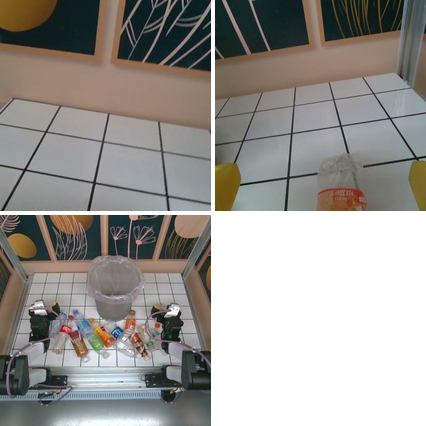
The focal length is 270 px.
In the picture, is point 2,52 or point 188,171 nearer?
point 188,171

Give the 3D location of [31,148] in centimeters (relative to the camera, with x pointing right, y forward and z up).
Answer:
(-11.6, 40.7, -6.7)

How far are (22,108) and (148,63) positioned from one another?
253mm

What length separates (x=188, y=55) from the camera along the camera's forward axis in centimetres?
47.3

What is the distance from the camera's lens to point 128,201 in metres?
0.335

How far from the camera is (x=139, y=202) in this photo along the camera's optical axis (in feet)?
1.099

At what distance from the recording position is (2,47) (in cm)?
49.7

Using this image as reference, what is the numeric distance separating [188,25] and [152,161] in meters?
0.232

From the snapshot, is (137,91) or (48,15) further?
(137,91)

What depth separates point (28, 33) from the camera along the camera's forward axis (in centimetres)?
48.2

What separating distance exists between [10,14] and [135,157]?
330 millimetres

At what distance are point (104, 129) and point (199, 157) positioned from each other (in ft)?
0.554

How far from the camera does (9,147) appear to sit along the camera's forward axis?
1.317 feet

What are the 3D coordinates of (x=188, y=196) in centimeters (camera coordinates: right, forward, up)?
(11.3, 35.7, -12.4)

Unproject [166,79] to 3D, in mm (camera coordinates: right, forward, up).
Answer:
(110, 495, 48)

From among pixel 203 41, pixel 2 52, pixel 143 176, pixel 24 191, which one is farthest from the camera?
pixel 2 52

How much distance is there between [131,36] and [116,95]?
115 millimetres

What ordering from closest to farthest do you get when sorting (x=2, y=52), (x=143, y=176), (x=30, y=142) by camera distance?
(x=143, y=176) < (x=30, y=142) < (x=2, y=52)

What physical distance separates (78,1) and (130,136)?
24.6 cm

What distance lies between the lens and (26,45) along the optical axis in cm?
49.2

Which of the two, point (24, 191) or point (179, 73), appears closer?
point (24, 191)

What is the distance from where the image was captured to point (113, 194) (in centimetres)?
34.2

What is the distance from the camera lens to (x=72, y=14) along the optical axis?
46.1cm
